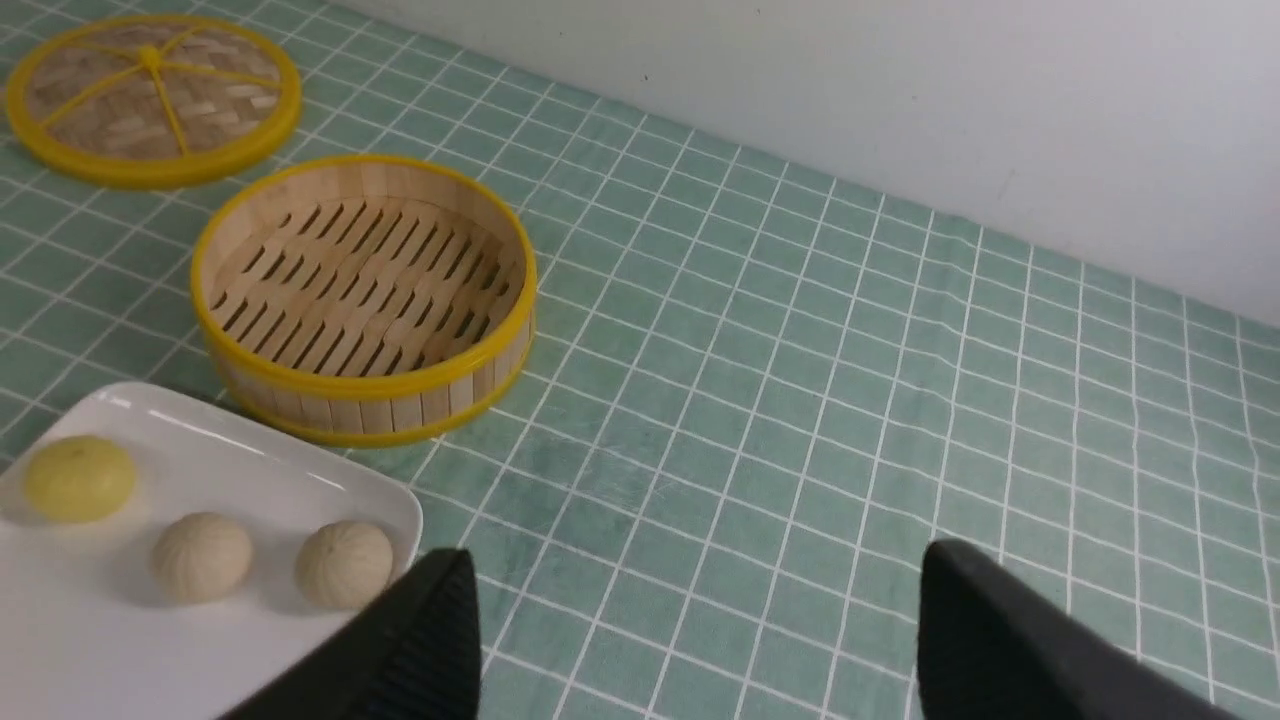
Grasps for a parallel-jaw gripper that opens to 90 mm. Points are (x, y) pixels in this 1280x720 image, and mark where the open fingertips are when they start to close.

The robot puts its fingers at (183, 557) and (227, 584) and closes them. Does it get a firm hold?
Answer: No

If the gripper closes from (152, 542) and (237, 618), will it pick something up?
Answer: Yes

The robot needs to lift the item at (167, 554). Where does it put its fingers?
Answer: [[140, 600], [271, 539]]

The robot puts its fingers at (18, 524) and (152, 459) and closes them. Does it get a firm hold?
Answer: Yes

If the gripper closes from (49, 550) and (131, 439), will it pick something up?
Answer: Yes

